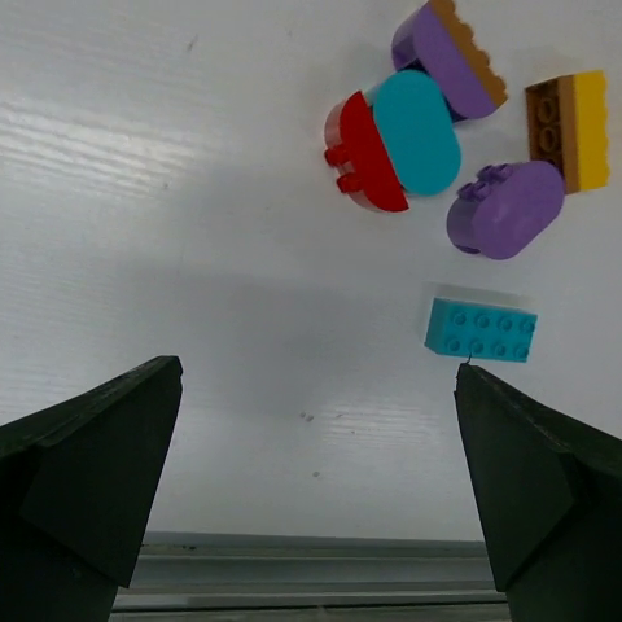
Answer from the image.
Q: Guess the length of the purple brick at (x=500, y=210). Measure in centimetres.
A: close to 6.6 cm
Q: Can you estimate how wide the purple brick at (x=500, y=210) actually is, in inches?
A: Close to 1.8 in.
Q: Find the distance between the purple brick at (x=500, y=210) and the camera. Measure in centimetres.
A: 27.8 cm, roughly.
